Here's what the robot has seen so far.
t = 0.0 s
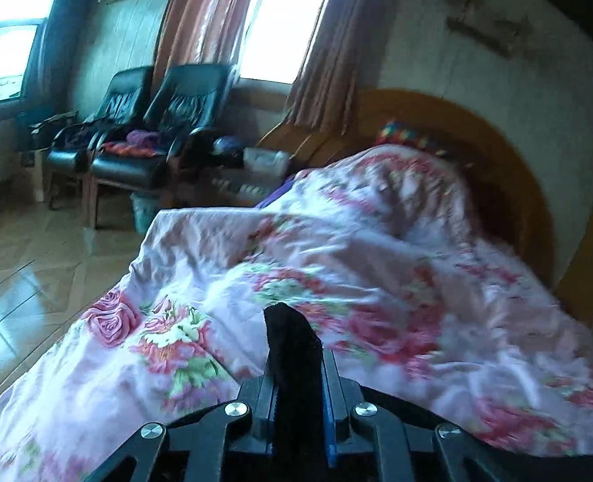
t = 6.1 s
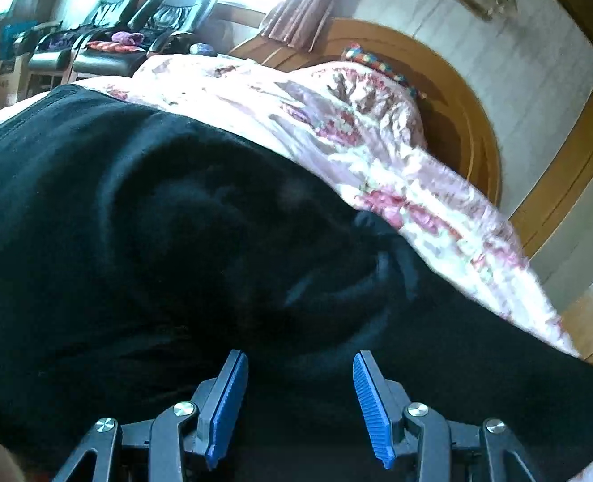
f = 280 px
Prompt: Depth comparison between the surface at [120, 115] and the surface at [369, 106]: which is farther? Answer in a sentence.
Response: I'd go with the surface at [369, 106].

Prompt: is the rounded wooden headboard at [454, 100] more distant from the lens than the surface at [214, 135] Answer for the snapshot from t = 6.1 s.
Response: yes

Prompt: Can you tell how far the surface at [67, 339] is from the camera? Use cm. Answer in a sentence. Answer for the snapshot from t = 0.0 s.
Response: The depth is 22 centimetres.

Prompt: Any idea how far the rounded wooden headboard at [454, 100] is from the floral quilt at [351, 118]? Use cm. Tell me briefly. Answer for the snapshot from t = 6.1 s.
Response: Best guess: 142 centimetres.

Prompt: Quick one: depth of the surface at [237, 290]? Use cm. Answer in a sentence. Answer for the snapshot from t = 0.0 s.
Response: The surface at [237, 290] sits about 31 centimetres away.

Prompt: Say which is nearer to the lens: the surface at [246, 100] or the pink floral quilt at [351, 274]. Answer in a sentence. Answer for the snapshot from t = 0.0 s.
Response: The pink floral quilt at [351, 274] is nearer the lens.

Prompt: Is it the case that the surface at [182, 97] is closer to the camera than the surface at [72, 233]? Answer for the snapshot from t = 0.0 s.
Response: no

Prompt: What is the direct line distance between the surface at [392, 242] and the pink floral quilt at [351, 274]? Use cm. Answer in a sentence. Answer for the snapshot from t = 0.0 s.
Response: I get 15 centimetres.

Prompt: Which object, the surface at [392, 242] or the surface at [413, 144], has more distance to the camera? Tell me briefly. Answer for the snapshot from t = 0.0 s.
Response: the surface at [413, 144]

